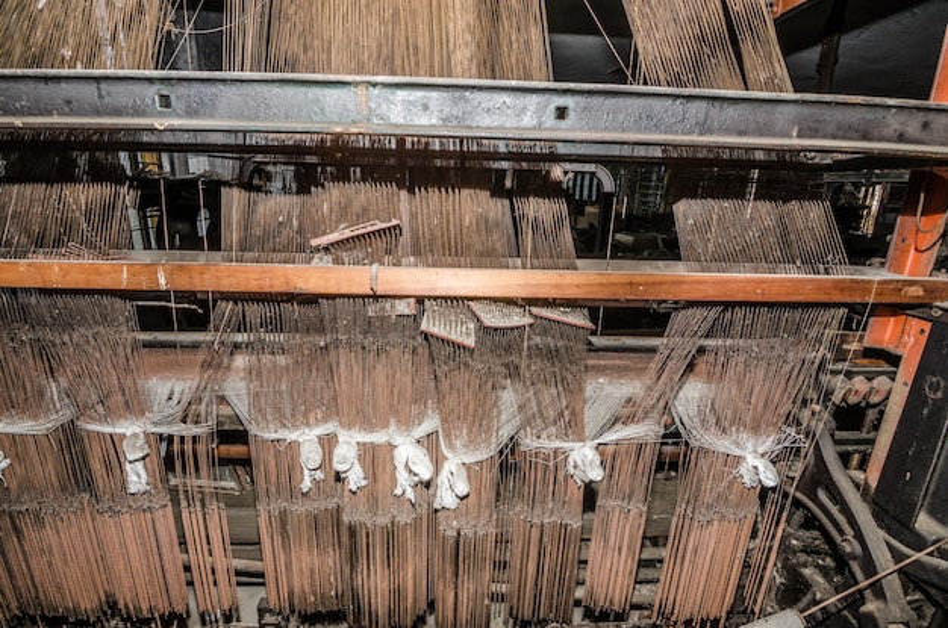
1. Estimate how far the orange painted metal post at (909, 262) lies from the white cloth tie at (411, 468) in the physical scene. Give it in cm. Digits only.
92.8
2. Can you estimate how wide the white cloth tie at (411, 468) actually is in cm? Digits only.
6.3
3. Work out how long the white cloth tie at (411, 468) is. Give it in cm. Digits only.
9.9
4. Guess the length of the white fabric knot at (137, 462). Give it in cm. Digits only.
11.1
